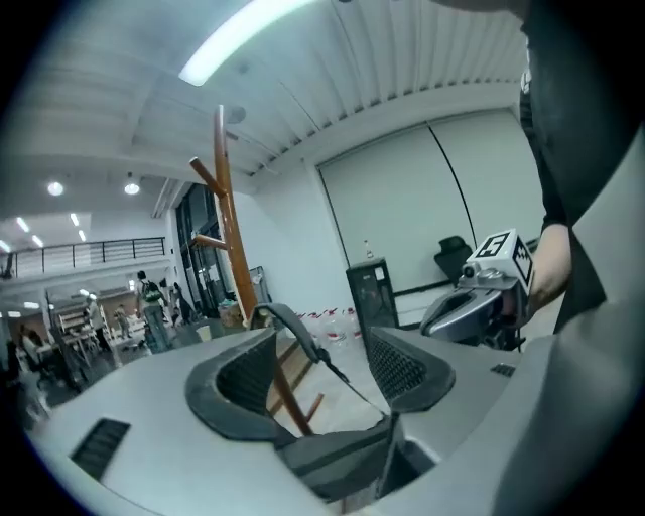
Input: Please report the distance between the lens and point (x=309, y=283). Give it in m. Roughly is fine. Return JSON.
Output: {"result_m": 2.2}
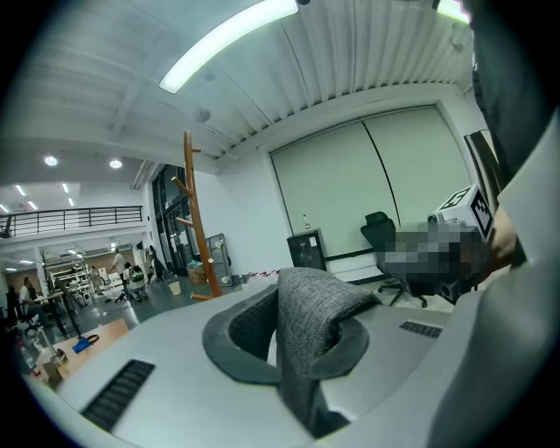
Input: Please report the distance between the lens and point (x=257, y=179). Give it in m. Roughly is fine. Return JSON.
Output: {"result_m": 2.3}
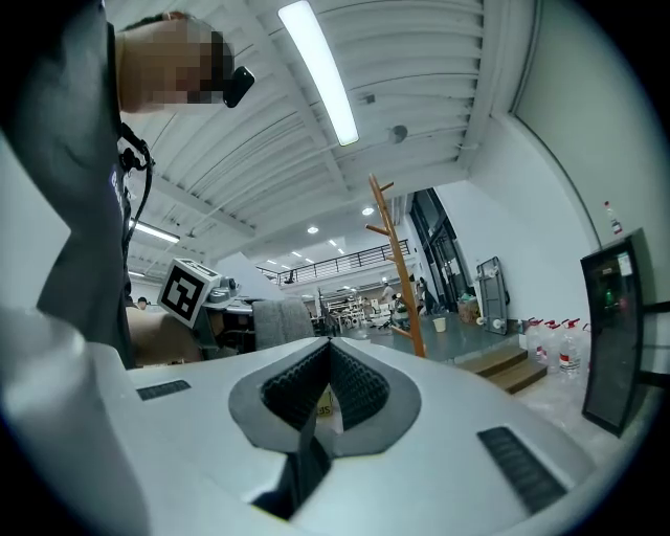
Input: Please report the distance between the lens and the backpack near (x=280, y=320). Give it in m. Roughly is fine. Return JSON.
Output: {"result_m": 0.2}
